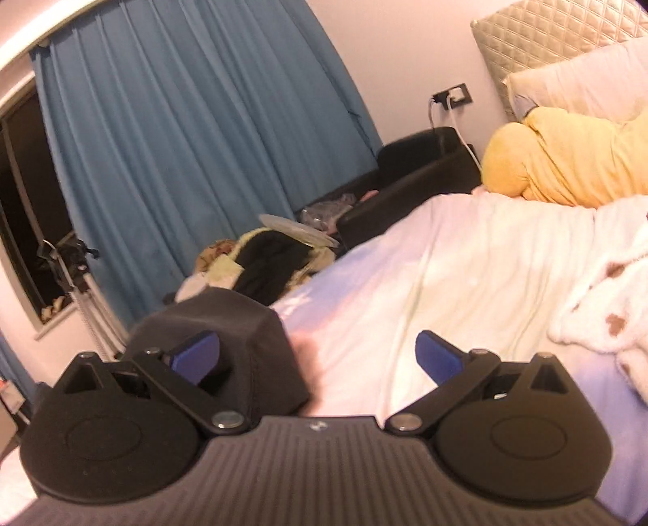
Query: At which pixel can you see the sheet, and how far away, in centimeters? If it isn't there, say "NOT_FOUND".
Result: (446, 283), 37.5 centimetres
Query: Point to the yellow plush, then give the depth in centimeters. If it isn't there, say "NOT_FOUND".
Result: (567, 162), 40.5 centimetres
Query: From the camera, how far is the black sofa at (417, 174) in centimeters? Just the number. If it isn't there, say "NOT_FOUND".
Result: 99.8
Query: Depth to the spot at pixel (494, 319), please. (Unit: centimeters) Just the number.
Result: 28.6
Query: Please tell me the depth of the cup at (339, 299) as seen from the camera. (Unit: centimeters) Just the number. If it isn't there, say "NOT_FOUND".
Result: NOT_FOUND
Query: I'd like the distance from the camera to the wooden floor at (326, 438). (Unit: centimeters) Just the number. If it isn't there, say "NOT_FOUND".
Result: NOT_FOUND
